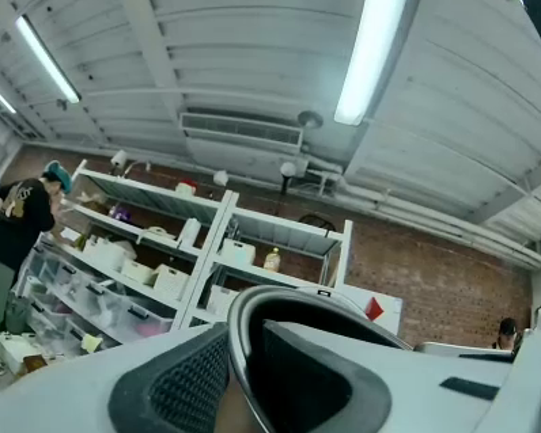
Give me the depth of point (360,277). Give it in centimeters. 205.5cm
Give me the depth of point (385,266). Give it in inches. 83.4in
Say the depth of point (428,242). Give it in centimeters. 226.5cm
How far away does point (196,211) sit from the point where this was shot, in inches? 72.2in
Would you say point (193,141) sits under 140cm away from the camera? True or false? False
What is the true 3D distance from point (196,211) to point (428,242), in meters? 2.715m
